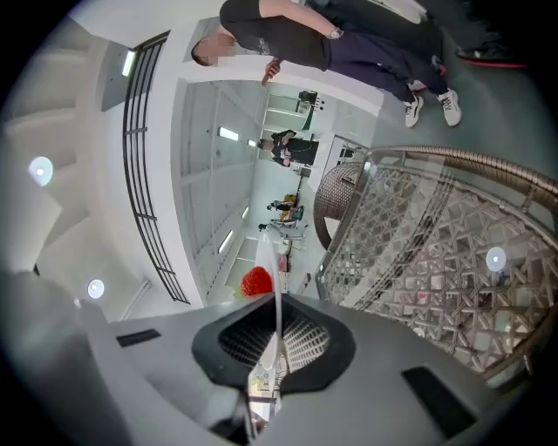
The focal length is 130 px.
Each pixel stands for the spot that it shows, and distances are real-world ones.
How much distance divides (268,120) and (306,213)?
4390 mm

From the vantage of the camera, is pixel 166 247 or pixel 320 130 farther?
pixel 320 130

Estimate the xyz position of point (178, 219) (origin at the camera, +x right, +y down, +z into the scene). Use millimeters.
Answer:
(-1471, -110, 1645)

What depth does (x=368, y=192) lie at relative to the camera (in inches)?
14.07

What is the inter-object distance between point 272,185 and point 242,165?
1.75 metres

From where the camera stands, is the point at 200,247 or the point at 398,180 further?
the point at 200,247

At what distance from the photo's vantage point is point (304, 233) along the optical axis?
13.883ft

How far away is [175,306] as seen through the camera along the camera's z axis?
2.92 metres

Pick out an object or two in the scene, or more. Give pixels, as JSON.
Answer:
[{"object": "plate", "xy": [277, 283]}]

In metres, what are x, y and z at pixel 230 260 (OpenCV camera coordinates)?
(-1.780, 1.257, 4.573)

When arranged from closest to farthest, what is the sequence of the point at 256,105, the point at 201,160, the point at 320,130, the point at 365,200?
1. the point at 365,200
2. the point at 201,160
3. the point at 320,130
4. the point at 256,105

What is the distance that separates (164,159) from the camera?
1.21m

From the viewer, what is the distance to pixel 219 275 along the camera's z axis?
13.244 feet

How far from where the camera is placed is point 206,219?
2.87 m

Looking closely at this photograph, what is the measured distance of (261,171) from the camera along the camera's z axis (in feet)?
17.65

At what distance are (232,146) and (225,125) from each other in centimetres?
72.7

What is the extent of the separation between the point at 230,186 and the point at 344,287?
13.478 ft

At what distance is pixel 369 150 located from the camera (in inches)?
13.57
